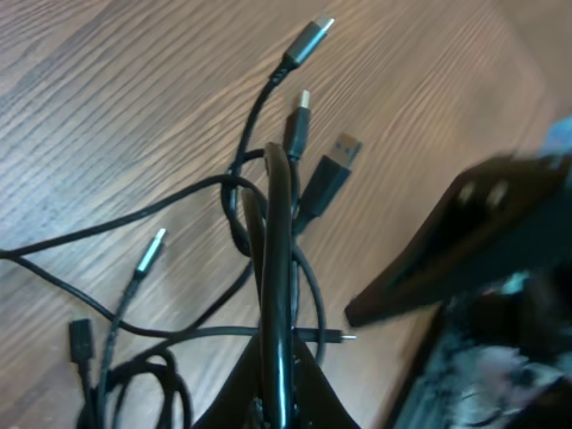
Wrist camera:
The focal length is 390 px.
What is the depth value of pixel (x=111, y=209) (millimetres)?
Approx. 315 mm.
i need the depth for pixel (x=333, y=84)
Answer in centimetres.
Approx. 46.6 cm.
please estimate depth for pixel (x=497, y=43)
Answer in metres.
Approx. 0.690 m.
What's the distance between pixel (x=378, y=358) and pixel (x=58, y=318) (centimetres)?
Approx. 31.7 cm.
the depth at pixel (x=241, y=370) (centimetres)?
Approx. 7.2 cm.
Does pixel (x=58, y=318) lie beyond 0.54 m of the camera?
No.
